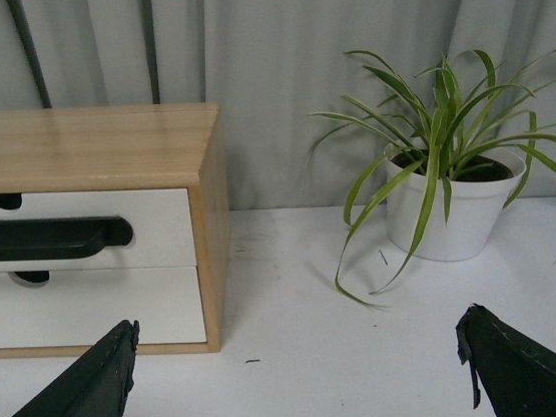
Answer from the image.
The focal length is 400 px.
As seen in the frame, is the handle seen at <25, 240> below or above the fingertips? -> The handle seen at <25, 240> appears above the fingertips in the frame.
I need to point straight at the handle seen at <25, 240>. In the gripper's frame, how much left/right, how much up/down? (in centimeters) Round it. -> The gripper should go 20 centimeters left and 10 centimeters down.
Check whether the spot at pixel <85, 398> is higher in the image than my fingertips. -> No.
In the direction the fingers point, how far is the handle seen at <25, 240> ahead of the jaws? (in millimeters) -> That'd be 207 millimeters.
